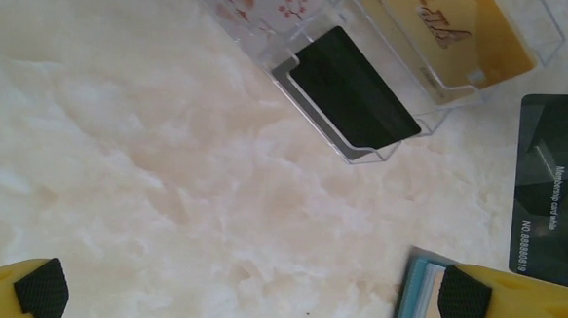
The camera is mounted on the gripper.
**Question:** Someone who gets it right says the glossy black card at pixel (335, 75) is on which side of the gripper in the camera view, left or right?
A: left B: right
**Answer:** B

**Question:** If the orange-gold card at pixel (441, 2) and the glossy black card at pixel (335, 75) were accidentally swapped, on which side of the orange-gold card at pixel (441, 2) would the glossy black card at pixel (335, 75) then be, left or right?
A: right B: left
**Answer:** A

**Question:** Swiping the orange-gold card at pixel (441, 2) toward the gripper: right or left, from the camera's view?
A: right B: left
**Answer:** B

